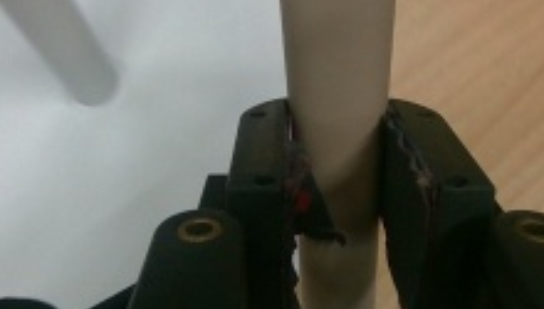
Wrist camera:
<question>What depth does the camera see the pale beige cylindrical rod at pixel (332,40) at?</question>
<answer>8.3cm.</answer>
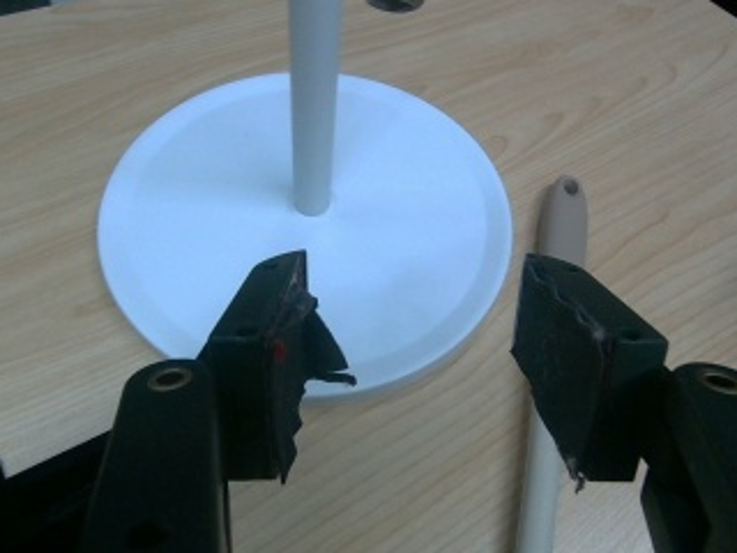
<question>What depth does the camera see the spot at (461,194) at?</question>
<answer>27.2cm.</answer>
